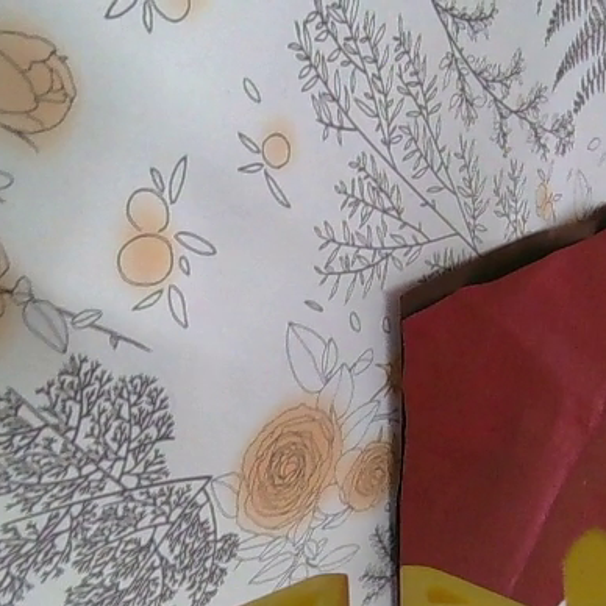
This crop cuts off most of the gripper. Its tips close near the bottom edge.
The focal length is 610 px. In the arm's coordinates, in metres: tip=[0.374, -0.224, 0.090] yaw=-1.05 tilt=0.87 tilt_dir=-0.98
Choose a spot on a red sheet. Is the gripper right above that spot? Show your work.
Red sheet: pixel (563, 378)
Spot straight below the gripper: (125, 451)
Offset right in the image ≈ 0.221 m
Offset up in the image ≈ -0.054 m (measured in the arm's xy plane; from this camera angle, the point appears above the landing spot)
Image right, in the arm's axes = (cos(yaw), sin(yaw)) = (cos(-1.05), sin(-1.05)) = (0.498, -0.867)
Image up, in the arm's axes = (-sin(yaw), cos(yaw)) = (0.867, 0.498)
Move = offset right × image right + offset up × image up = 0.221 × (0.498, -0.867) + (-0.054) × (0.867, 0.498) = (0.063, -0.218) m
Goal = tip + move = (0.374, -0.224) + (0.063, -0.218) = (0.437, -0.442) m
Length of the move = √(0.063² + (-0.218)²) = 0.227 m
Lined up (within 0.02 m)? 0.227 ≥ 0.02, so no
